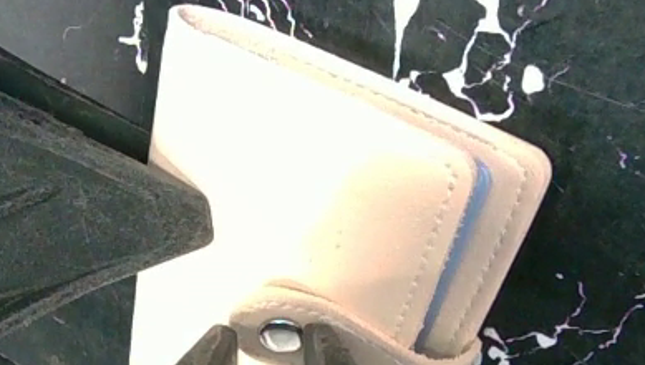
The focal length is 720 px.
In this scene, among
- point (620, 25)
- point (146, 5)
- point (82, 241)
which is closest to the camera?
point (620, 25)

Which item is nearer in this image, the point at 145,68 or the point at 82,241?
the point at 82,241

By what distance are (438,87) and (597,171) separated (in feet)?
0.106

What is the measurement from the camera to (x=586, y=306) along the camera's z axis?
13.6cm

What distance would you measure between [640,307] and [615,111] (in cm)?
3.7

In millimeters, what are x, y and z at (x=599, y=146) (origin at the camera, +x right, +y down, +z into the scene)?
(47, -6, 125)

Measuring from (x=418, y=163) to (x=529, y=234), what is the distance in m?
0.028

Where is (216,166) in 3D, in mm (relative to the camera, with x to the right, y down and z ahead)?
(-22, -3, 151)

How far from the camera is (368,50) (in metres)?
0.142

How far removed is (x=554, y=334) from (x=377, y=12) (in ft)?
0.233

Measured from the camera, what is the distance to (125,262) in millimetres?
149

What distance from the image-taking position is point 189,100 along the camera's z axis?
0.496ft

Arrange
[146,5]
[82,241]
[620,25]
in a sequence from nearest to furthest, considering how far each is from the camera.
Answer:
1. [620,25]
2. [82,241]
3. [146,5]

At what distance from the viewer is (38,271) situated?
141mm

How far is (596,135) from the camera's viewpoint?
0.412 feet

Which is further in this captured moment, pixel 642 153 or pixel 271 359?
pixel 271 359

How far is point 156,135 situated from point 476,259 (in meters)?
0.074

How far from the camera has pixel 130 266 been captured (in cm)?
14.9

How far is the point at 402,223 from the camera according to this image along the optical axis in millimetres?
132

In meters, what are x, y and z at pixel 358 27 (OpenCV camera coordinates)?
(0.007, -0.029, 0.141)

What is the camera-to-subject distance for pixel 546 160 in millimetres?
128

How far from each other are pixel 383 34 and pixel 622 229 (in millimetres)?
56

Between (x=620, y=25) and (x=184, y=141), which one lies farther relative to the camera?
(x=184, y=141)
